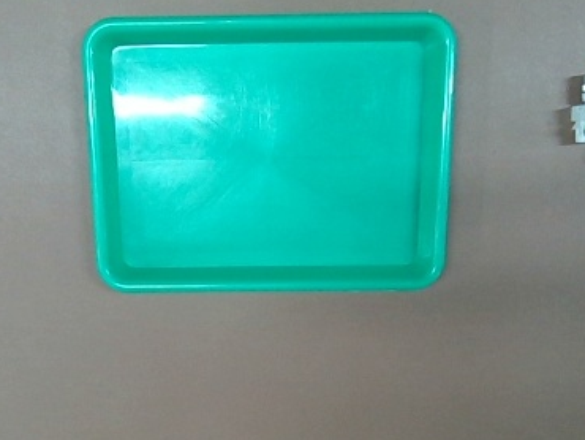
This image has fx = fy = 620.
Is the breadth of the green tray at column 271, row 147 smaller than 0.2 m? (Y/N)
N.
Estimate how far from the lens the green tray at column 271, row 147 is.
That's 59.3 cm.
